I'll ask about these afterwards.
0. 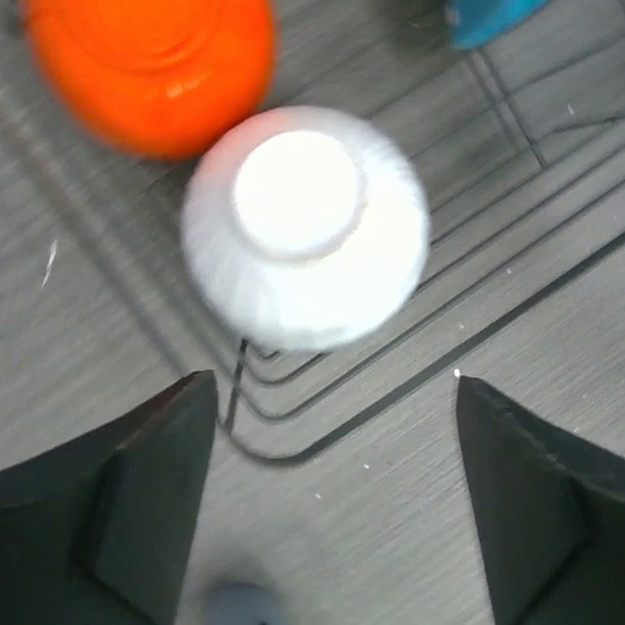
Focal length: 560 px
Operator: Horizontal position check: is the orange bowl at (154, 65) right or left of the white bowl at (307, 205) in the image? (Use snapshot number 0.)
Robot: Left
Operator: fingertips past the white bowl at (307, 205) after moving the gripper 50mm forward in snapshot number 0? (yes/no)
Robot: No
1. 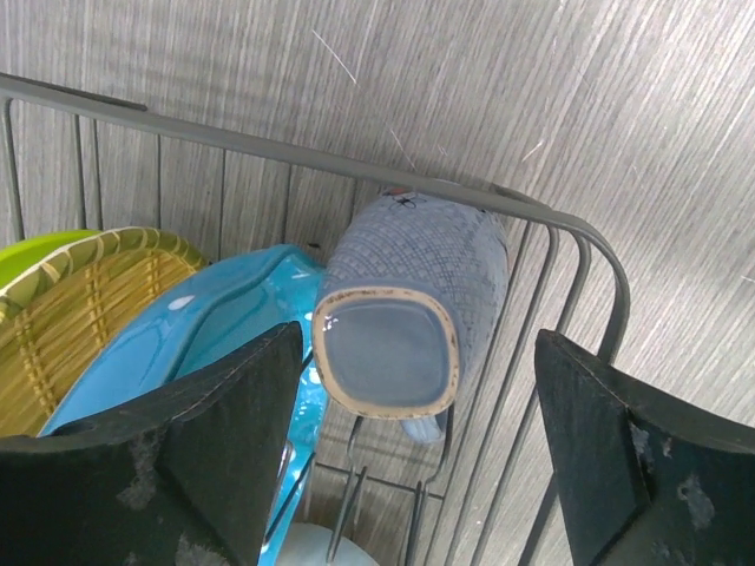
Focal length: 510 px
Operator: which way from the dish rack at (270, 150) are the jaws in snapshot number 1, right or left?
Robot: Right
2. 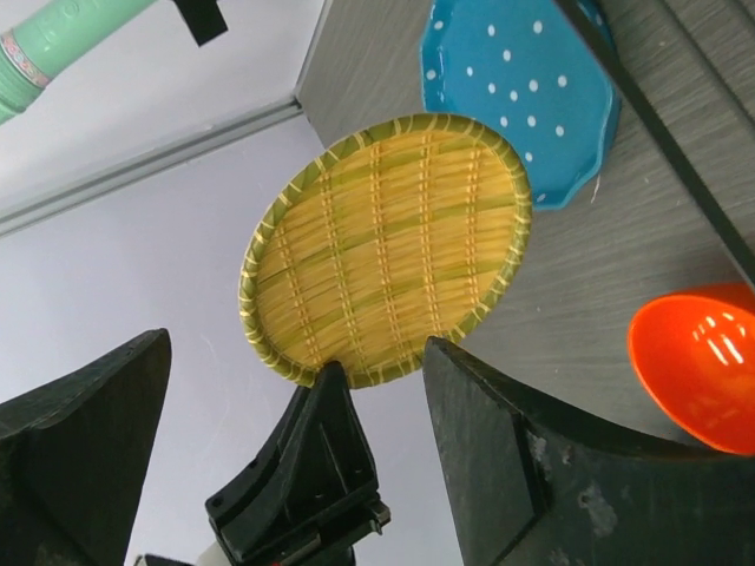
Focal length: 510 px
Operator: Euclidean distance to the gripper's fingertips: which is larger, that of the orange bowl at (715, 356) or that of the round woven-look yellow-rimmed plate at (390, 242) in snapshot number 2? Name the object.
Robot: The orange bowl
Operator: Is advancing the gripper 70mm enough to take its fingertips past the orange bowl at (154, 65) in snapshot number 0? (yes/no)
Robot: No
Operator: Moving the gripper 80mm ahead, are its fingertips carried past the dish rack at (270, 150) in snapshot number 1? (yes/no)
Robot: No
